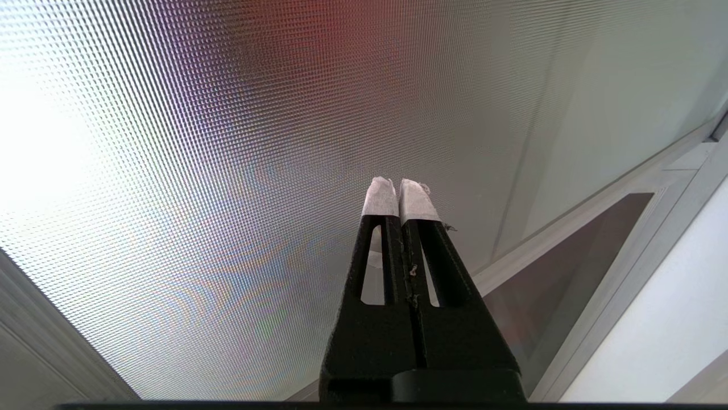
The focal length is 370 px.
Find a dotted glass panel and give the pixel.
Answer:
(227, 171)

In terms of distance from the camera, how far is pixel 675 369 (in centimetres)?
52.6

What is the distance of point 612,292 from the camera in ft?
1.98

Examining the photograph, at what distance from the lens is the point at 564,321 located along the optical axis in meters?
0.67

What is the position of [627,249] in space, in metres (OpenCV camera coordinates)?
(0.390, 0.067, 0.541)

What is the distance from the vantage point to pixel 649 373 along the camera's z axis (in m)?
0.57

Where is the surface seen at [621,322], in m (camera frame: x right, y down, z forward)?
(0.449, 0.206, 0.635)

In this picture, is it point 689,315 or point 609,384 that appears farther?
point 609,384

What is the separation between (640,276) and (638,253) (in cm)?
5.5

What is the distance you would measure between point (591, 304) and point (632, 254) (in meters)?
0.13

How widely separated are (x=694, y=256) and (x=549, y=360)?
0.38m

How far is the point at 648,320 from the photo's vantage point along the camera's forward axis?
0.58 metres

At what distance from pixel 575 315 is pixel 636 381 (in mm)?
129

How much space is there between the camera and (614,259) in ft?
1.82

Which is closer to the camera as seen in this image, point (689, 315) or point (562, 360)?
point (689, 315)

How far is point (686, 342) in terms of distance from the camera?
504 millimetres

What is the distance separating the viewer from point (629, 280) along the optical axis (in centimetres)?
57.9
